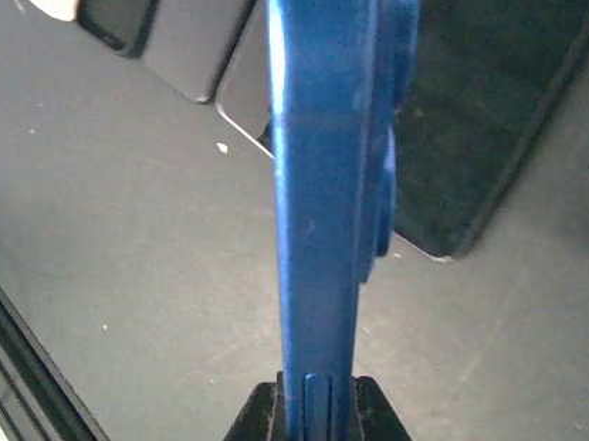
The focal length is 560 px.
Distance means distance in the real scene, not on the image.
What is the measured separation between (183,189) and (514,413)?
21.6cm

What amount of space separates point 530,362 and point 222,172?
187mm

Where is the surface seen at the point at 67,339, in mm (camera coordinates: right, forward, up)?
(-170, 415, -89)

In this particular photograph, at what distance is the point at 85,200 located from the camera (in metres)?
0.399

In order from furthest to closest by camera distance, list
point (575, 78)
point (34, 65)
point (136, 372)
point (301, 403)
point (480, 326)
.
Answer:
point (34, 65) → point (136, 372) → point (480, 326) → point (575, 78) → point (301, 403)

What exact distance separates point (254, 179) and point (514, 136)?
0.137 metres

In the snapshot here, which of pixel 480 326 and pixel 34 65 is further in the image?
pixel 34 65

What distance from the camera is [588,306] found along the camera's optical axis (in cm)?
20.6

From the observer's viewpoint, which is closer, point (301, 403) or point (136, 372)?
point (301, 403)

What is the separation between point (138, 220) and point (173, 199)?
0.038 meters

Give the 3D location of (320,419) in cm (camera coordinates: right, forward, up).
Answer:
(0.3, 6.8, -2.4)

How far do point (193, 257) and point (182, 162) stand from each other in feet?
0.190

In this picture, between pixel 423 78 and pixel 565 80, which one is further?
pixel 423 78

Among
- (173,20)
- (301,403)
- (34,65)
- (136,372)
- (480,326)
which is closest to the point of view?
(301,403)

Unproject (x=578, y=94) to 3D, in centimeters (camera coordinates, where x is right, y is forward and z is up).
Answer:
(10.7, 20.7, 4.8)

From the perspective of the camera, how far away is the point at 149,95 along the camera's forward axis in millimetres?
354

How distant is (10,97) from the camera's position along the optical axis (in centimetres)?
46.2

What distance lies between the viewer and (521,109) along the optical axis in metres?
0.218

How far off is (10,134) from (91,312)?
0.590 feet

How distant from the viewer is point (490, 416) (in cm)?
22.9

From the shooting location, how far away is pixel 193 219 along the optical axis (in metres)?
0.332

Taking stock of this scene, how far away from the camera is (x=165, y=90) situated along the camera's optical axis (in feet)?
1.132

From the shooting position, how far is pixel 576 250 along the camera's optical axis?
0.685 ft
